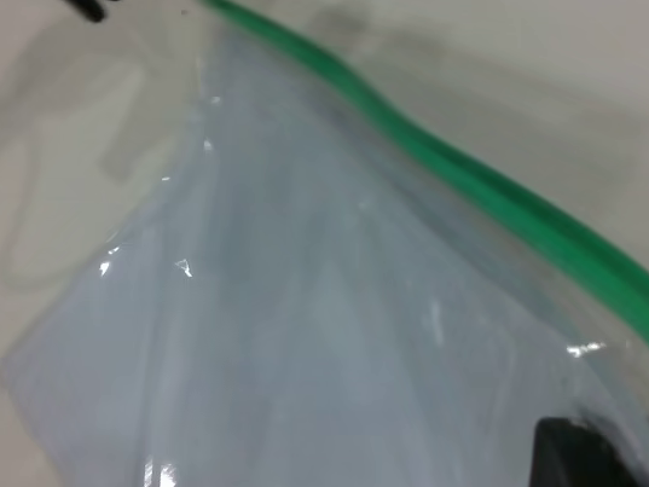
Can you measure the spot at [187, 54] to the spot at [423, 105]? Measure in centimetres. 14.5 cm.
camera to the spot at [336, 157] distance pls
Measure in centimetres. 33.3 cm.
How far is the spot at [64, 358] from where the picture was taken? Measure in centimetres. 35.4 cm.
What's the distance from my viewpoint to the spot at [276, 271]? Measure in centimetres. 32.8 cm.
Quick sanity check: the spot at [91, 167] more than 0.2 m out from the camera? Yep.
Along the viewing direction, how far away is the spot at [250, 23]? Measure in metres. 0.391 m.
